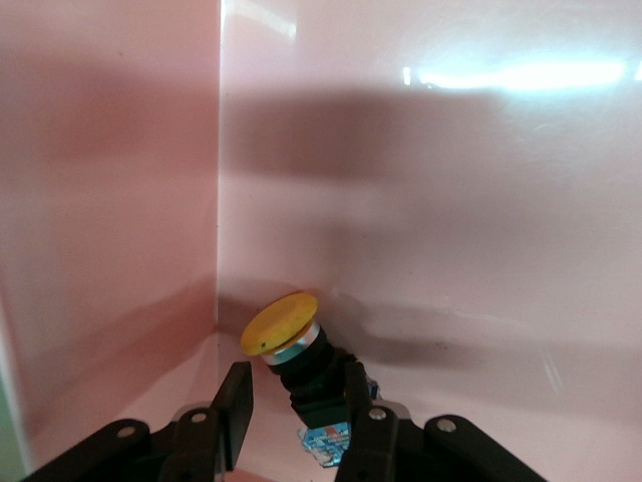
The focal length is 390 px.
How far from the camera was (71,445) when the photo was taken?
0.441ft

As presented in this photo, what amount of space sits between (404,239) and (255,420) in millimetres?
145

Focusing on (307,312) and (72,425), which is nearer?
(72,425)

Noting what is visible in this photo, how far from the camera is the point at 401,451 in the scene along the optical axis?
0.345ft

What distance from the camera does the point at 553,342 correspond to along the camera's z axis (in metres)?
0.16

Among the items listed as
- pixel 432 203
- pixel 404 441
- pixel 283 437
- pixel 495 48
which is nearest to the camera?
pixel 404 441

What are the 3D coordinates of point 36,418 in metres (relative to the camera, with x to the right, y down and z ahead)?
(-0.089, 0.055, 0.120)

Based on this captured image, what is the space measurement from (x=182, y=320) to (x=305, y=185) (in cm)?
8.6

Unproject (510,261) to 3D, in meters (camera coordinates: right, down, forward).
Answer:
(0.074, 0.008, 0.154)

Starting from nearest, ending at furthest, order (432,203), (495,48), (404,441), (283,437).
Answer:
(404,441), (495,48), (432,203), (283,437)

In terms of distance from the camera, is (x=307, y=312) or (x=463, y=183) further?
(x=307, y=312)

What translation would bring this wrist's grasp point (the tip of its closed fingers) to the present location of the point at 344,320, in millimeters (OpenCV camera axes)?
(21, -22, 22)

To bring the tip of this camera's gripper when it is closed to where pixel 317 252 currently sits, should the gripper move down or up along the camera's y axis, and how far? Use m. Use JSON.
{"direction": "up", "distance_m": 0.055}

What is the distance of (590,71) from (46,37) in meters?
0.16

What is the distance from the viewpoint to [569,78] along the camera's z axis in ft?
0.42

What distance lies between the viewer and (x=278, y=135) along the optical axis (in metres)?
0.16

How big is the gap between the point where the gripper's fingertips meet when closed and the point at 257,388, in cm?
6.4

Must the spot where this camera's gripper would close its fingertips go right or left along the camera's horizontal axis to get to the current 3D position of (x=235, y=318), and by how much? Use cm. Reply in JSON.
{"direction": "left", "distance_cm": 3.6}

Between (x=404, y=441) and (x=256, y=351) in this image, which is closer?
(x=404, y=441)

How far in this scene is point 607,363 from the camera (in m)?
0.16

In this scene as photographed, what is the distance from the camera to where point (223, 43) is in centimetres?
15.6

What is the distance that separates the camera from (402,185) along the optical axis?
0.509 feet

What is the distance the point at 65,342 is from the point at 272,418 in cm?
13.3

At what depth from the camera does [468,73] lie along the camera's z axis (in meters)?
0.14

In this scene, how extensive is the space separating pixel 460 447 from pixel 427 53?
125mm

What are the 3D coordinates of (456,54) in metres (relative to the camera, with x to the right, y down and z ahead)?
(0.047, -0.065, 0.134)

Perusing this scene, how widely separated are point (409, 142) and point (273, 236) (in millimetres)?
74
